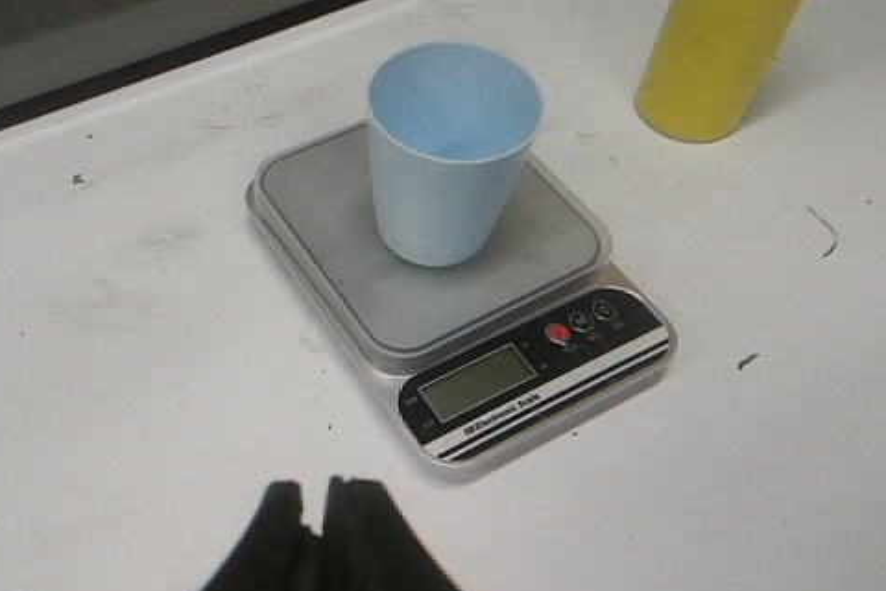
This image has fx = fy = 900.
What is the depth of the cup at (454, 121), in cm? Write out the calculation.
Real size ≈ 9.9 cm
Endpoints: (454, 43), (454, 263)
Size in the image = 263 − 43 = 220 px
Distance from the camera = focal length × real size ÷ size in the image = 900 × 9.9 ÷ 220 = 40.5 cm
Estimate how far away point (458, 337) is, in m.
0.422
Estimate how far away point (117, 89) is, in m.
0.575
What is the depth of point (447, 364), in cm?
42.5
